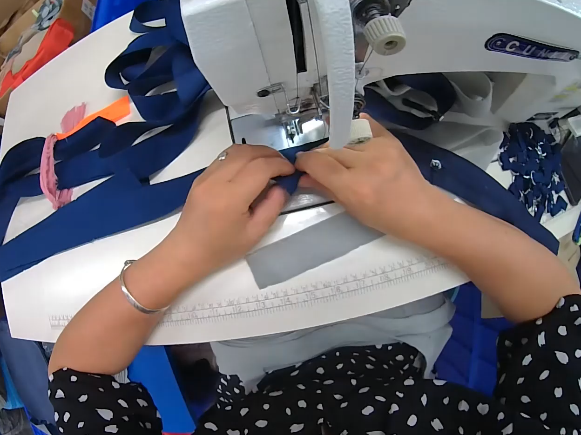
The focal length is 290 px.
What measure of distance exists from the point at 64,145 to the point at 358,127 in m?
0.358

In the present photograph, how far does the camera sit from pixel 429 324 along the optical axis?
1.277 feet

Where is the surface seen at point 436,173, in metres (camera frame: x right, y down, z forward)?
(0.158, -0.046, 0.278)

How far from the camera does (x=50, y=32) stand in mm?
459

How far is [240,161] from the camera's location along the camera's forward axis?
216mm

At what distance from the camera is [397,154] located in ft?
0.709

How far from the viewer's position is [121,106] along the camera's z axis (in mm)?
317

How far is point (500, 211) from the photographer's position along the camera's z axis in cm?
24.6

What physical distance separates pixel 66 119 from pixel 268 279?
0.391 meters

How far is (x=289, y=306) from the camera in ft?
0.919

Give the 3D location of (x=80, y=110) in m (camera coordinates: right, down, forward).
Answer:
(-0.310, -0.162, 0.319)

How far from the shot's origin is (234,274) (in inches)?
11.23

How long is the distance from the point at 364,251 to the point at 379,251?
0.053ft

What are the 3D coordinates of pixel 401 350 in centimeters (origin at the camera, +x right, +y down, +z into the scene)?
(19.1, 22.1, 41.5)

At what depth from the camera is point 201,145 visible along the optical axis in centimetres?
30.3
